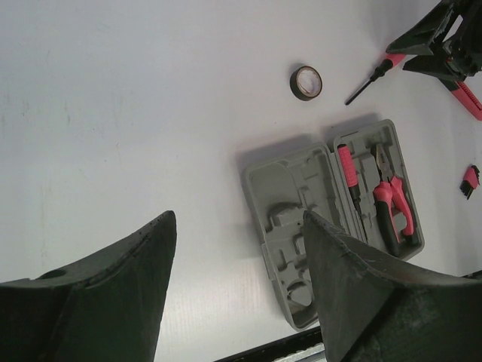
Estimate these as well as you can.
Query: What is the fingertip distance to the case at (283, 186)?
Result: roughly 0.211 metres
Query: How much space is there between your fingertips and the red-handled pliers at (388, 191)?
Result: roughly 0.324 metres
Query: For the next grasp on the screwdriver at (392, 60), shift left or shift right?
Result: right
Query: How much approach distance remains between the fingertips and the screwdriver at (392, 60)?
Result: roughly 0.333 metres
